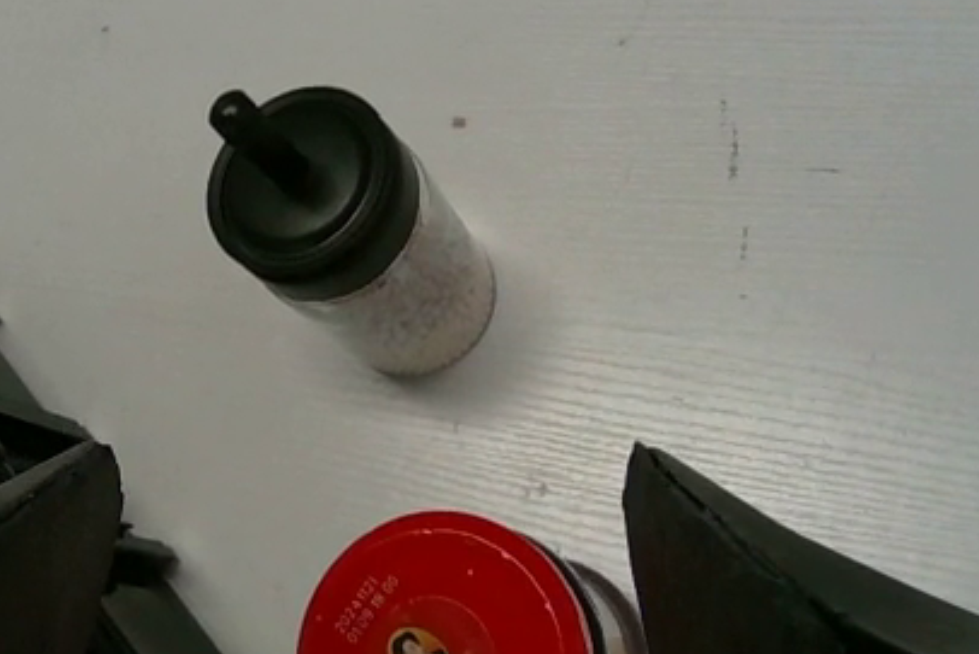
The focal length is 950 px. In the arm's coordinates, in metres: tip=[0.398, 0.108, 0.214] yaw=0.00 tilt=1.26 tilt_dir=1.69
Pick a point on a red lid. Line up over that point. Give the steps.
Red lid: pixel (444, 647)
Where the gripper would land: (479, 532)
Gap right in the picture ≈ -0.008 m
Gap up in the picture ≈ -0.024 m
Picture right, in the arm's axes = (cos(yaw), sin(yaw)) = (cos(0.00), sin(0.00)) = (1.000, 0.000)
Picture up, in the arm's axes = (-sin(yaw), cos(yaw)) = (0.000, 1.000)
Move = gap right × picture right + gap up × picture up = -0.008 × (1.000, 0.000) + (-0.024) × (0.000, 1.000) = (-0.008, -0.024) m
Target = tip + move = (0.398, 0.108) + (-0.008, -0.024) = (0.390, 0.084) m
Length of the move = √((-0.008)² + (-0.024)²) = 0.025 m
Lined up before the move (within 0.02 m)? 0.025 ≥ 0.02, so no
